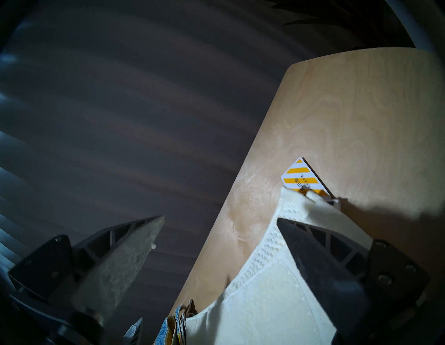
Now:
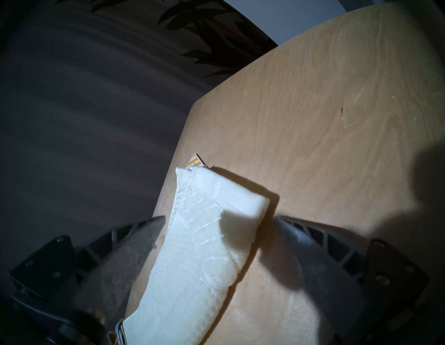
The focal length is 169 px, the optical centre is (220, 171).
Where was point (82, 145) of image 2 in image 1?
[141, 105]
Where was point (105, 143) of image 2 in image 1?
[166, 103]
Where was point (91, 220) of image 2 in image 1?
[151, 181]
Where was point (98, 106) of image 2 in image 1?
[157, 60]
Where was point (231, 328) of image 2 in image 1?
out of view
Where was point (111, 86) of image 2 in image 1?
[171, 36]
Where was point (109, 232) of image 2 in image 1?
on the gripper
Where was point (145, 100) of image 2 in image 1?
[210, 53]
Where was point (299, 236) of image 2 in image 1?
on the gripper
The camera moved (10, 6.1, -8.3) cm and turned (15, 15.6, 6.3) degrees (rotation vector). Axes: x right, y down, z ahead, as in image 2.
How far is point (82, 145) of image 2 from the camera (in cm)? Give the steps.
Match in image 1: (141, 105)
Lens distortion: too large to triangulate
Estimated depth ≈ 73.3 cm
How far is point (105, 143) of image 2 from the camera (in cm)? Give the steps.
Match in image 1: (166, 103)
Lens distortion: too large to triangulate
Estimated depth ≈ 78.1 cm
